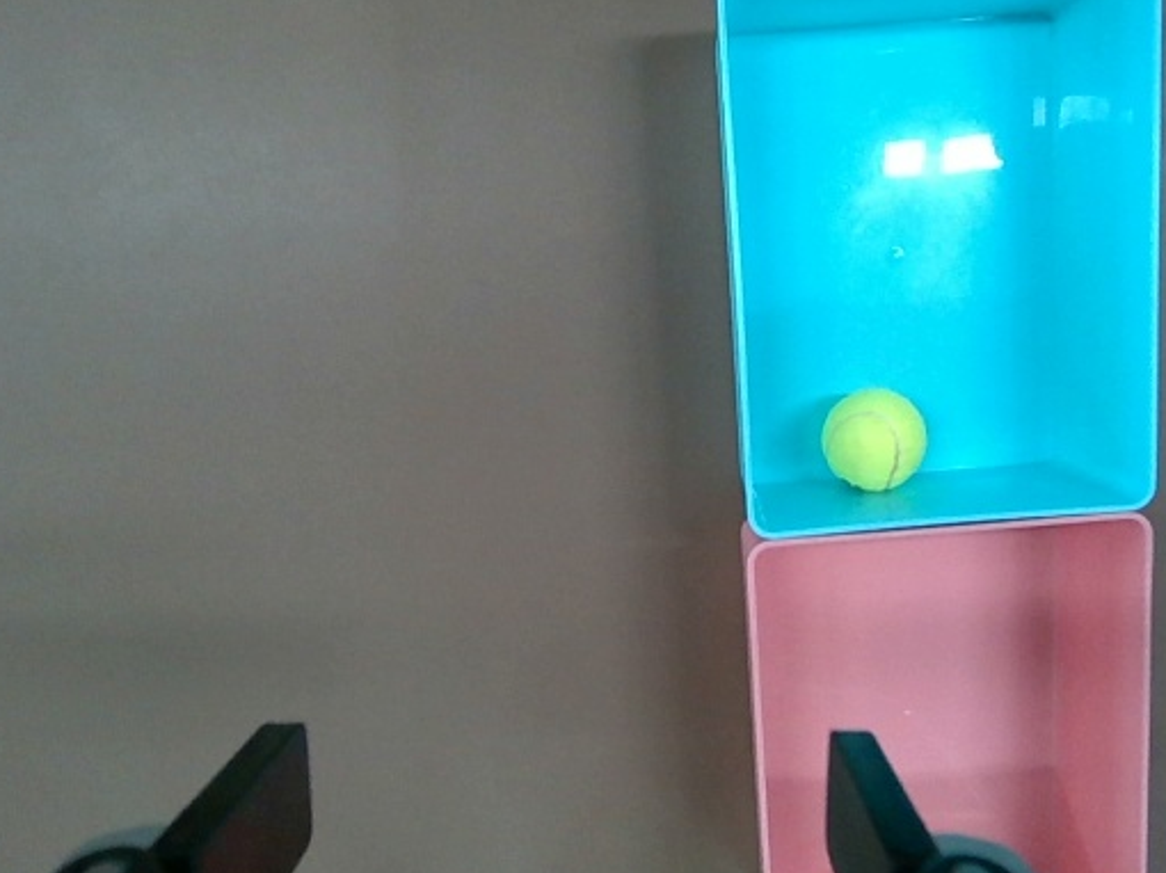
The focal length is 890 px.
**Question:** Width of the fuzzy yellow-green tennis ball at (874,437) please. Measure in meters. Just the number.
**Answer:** 0.064

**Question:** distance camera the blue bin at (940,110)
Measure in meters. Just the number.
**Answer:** 0.582

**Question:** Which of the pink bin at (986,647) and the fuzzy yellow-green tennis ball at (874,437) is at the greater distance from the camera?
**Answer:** pink bin

